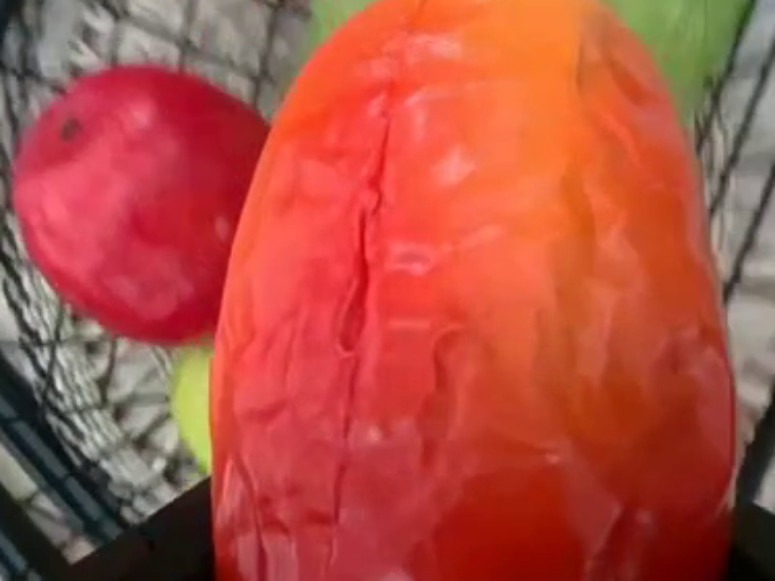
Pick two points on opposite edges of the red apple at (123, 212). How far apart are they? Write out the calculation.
True size ≈ 7.0 cm
Edges: (95, 318), (162, 67)
Size in pixels = √((162 − 95)² + (318 − 67)²) = 260 px
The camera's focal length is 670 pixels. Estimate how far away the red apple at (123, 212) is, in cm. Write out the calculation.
Distance from the camera = focal length × true size ÷ size in pixels = 670 × 7.0 ÷ 260 = 18.0 cm
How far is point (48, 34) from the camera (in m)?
0.301
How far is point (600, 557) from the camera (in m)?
0.061
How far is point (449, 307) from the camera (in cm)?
6.2
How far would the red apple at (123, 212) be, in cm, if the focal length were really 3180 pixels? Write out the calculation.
Distance from the camera = focal length × true size ÷ size in pixels = 3180 × 7.0 ÷ 260 = 85.6 cm
